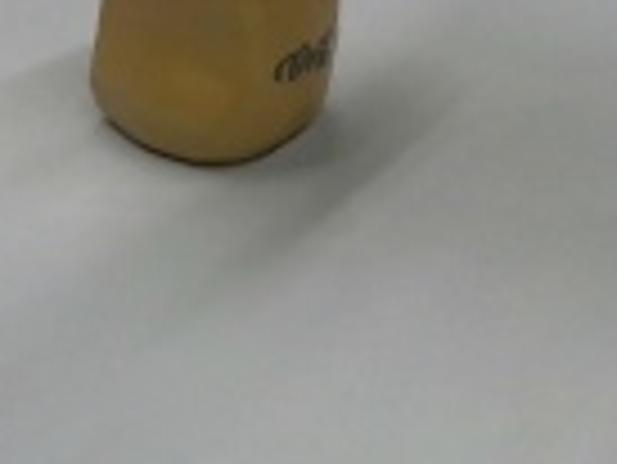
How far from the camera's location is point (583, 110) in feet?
1.275

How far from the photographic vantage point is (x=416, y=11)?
0.450 metres

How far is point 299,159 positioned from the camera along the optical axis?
1.098 ft

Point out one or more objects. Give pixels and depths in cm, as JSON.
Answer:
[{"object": "little tan pouch", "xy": [218, 24], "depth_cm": 29.4}]

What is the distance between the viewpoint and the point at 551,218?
322mm

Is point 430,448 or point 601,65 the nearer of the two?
point 430,448

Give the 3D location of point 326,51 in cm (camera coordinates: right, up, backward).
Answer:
(0.6, 5.9, -32.8)

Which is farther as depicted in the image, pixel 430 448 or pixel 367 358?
pixel 367 358

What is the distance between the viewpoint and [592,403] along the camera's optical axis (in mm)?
251

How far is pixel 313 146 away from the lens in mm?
343

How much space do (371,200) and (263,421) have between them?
106mm

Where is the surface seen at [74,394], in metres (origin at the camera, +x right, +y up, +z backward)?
(-0.055, -0.039, -0.235)

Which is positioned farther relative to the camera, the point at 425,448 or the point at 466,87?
the point at 466,87

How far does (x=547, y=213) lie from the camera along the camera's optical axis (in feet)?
1.063

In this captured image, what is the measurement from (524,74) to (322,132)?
109 mm

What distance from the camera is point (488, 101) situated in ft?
1.268

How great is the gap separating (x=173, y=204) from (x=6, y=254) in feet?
0.175

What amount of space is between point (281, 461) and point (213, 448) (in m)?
0.016
